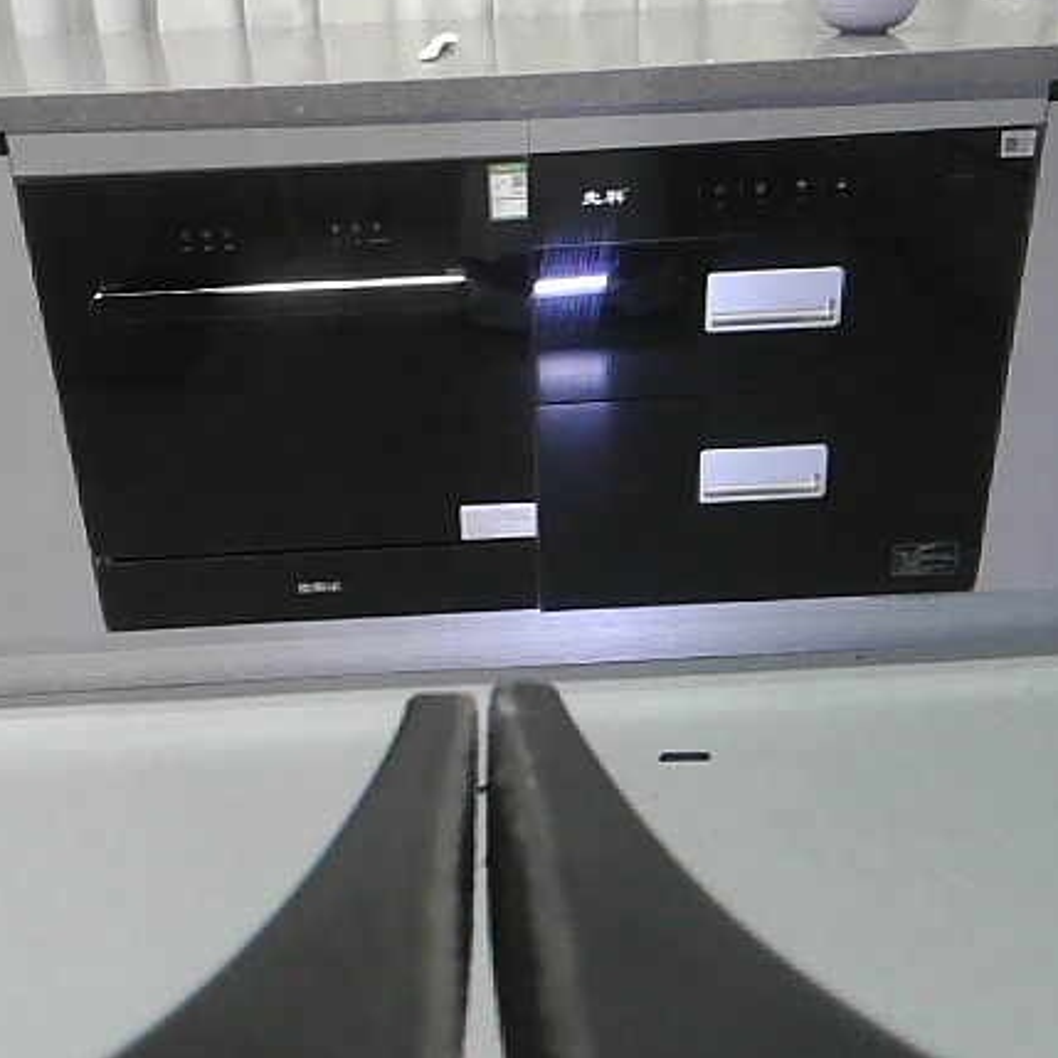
1. Can you estimate how wide the black oven at pixel (294, 366) actually is? Tell me briefly.
Roughly 0.57 m.
